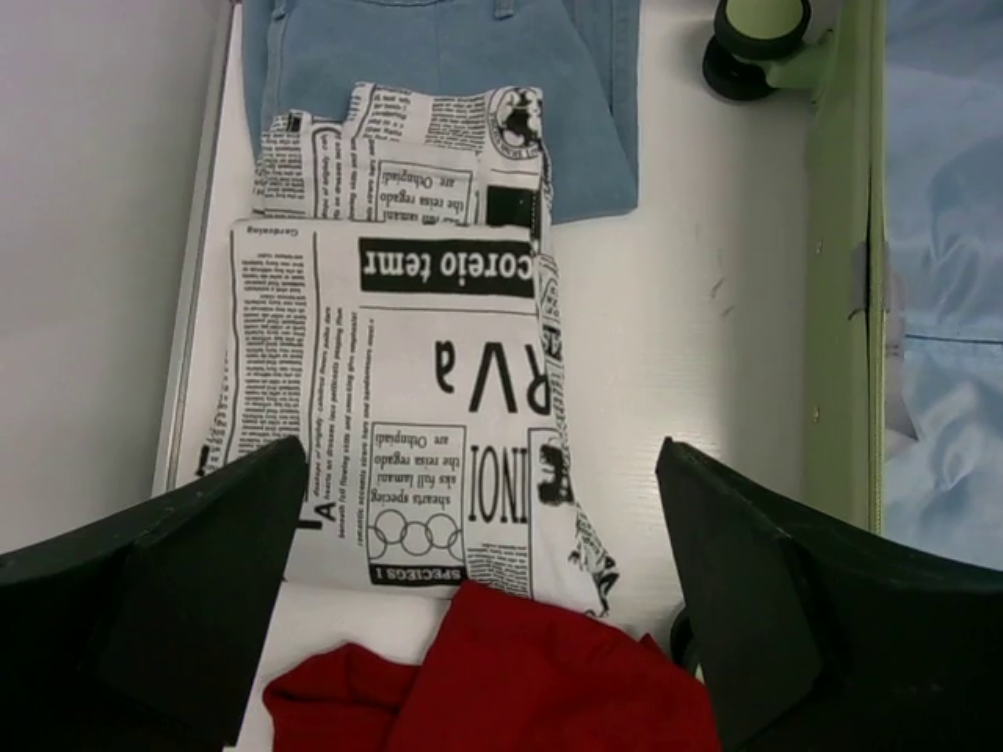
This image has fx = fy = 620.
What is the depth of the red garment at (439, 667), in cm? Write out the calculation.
True size ≈ 22.3 cm
Edges: (296, 667), (677, 667)
Size in the image = 677 − 296 = 381 px
Distance = focal length × true size ÷ size in the image = 620 × 22.3 ÷ 381 = 36.3 cm
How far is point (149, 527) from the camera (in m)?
0.090
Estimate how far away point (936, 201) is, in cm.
36.6
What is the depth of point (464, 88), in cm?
40.5
